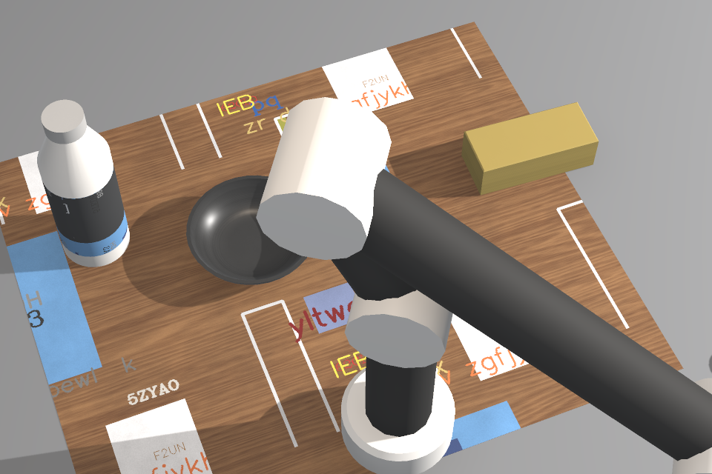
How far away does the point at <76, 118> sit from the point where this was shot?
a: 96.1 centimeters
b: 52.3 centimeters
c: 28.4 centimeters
a: 96.1 centimeters
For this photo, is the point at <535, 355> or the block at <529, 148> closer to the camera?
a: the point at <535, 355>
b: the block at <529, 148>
a: the point at <535, 355>
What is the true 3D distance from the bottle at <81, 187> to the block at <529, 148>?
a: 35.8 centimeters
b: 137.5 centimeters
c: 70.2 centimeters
a: 35.8 centimeters
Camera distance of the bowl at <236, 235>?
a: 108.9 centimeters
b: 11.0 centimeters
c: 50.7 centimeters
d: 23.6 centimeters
a: 108.9 centimeters
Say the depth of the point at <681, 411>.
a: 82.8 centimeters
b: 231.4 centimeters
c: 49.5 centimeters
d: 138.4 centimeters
a: 82.8 centimeters
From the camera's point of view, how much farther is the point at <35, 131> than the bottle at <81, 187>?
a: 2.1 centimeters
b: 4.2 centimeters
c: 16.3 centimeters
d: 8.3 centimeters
c: 16.3 centimeters
